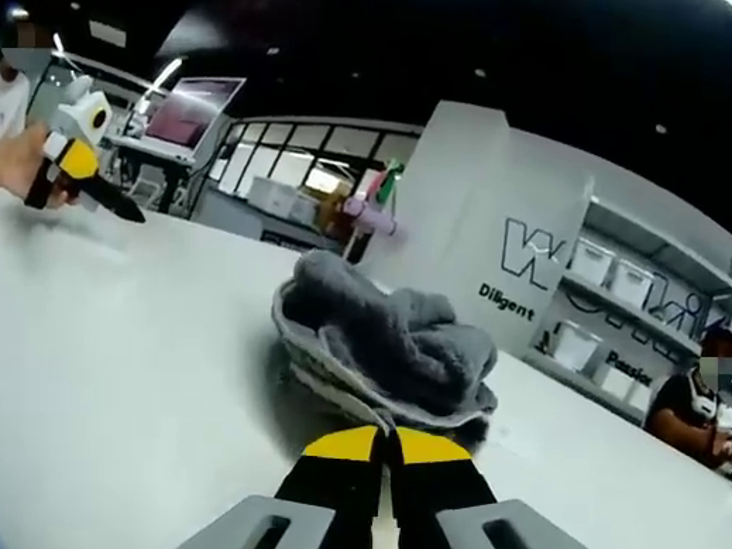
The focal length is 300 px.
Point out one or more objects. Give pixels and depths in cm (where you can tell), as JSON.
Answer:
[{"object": "lit monitor", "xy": [198, 112], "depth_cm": 60.9}, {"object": "white worktop", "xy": [95, 363]}]

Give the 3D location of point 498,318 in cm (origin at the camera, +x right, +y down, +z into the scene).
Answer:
(111.4, 36.0, 232.2)

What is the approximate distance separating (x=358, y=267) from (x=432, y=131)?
156.0 centimetres

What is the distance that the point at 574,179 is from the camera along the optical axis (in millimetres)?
2106

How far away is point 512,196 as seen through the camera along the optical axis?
94.07 inches

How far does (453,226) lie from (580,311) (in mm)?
1333

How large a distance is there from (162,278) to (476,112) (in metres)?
3.077

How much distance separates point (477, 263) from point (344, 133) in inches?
120.61

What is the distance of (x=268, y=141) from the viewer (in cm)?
535.5

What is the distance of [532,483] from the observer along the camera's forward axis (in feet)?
0.569

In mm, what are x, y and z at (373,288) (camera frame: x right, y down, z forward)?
(6, 12, 254)

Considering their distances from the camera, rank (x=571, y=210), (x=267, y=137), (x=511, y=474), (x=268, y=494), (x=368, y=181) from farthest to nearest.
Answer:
(x=267, y=137), (x=368, y=181), (x=571, y=210), (x=511, y=474), (x=268, y=494)

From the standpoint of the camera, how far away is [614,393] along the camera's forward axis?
131.3 centimetres

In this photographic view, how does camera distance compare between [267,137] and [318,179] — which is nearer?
[318,179]

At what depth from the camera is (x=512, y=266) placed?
232.4cm

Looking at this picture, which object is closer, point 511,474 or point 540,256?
point 511,474

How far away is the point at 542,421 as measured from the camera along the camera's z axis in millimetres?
330

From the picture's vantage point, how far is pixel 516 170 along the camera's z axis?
2.389 metres
